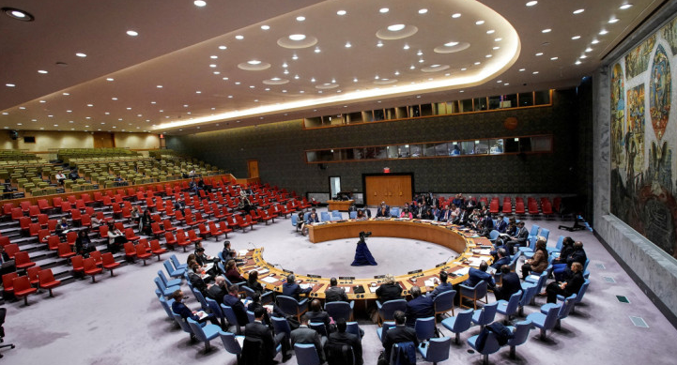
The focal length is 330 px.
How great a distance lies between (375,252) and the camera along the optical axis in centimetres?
1123

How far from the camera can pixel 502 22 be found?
24.0 ft

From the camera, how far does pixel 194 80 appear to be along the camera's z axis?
10485 mm

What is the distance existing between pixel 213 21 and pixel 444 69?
27.8ft

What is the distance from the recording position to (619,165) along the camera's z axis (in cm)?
881

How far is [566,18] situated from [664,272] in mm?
4908

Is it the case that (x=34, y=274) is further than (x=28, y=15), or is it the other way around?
(x=34, y=274)

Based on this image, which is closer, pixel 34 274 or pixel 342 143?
pixel 34 274

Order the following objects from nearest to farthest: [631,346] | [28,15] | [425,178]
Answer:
[28,15], [631,346], [425,178]

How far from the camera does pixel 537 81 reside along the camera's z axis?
1237cm

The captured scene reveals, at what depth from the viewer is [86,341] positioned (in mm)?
6443

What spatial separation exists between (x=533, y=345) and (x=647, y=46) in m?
6.38

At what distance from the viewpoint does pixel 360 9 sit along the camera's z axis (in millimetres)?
6108

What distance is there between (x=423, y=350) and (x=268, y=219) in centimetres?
1287

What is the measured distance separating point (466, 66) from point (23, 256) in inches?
578

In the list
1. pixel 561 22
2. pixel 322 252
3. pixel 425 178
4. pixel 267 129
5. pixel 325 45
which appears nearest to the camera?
pixel 561 22

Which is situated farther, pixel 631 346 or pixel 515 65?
pixel 515 65

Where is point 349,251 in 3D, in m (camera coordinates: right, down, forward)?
(0.39, 2.42, 11.54)

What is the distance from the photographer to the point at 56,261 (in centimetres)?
1045

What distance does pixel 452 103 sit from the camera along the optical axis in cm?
1692

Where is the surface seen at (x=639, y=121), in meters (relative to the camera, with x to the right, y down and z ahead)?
(6.58, -1.33, 7.26)

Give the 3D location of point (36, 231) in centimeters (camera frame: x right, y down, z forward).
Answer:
(-1052, 170, 1147)

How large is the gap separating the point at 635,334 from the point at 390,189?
1404 centimetres
